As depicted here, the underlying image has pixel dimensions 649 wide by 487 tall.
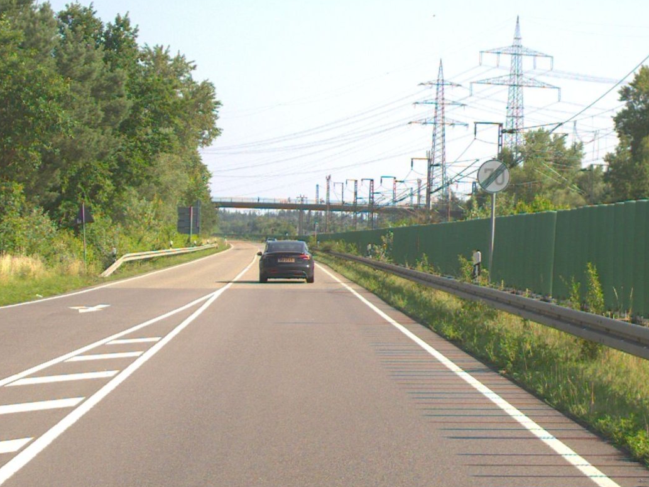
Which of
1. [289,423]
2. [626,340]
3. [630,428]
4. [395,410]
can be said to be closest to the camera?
[630,428]

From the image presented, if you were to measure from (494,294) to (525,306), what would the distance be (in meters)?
5.79

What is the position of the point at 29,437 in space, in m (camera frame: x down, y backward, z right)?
(1.42, -15.78, -2.16)

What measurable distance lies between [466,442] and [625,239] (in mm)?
9160

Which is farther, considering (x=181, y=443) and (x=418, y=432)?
(x=418, y=432)

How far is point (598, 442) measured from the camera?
52.4 ft

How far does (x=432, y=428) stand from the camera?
17.0 meters

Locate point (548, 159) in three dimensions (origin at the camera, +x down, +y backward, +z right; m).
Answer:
(-1.47, -38.24, 3.98)

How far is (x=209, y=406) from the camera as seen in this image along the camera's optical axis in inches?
742

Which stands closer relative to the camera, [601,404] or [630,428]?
[630,428]

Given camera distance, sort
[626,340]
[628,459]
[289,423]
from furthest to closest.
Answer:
[626,340] → [289,423] → [628,459]

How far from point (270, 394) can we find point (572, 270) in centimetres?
970

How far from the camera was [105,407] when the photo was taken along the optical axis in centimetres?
1859

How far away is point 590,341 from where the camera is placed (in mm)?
25773

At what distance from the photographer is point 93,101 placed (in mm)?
78188

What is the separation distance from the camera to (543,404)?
19402mm

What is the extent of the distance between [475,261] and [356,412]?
28.1 meters

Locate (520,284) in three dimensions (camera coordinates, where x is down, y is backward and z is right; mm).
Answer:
(694, -36002, 3273)

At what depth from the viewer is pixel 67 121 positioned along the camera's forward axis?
243 ft

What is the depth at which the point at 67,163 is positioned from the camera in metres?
79.1

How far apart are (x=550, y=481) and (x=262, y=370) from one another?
35.1 ft

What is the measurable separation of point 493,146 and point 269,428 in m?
22.1

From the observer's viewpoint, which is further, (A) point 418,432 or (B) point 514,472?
(A) point 418,432
